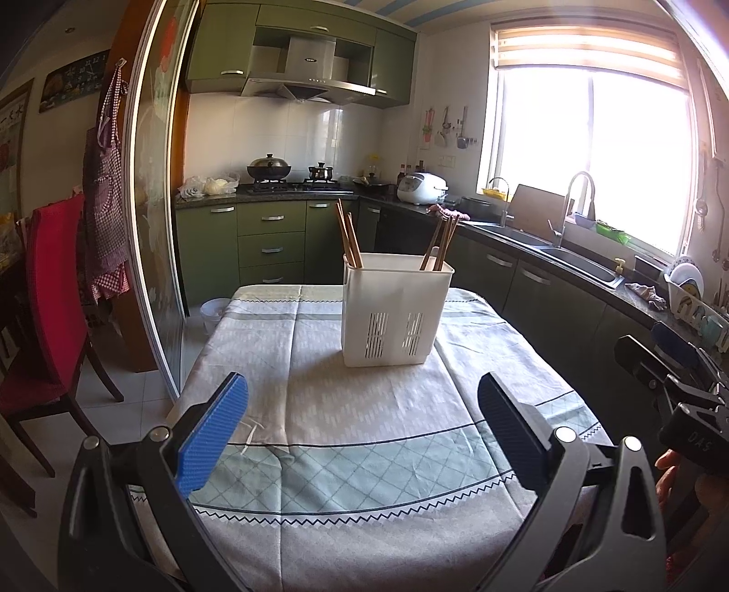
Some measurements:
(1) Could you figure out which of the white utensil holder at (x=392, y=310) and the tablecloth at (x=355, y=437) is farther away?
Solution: It would be the white utensil holder.
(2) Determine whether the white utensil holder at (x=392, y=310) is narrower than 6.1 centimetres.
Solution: no
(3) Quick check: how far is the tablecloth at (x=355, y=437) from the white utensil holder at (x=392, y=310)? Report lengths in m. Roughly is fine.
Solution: That's roughly 0.17 metres.
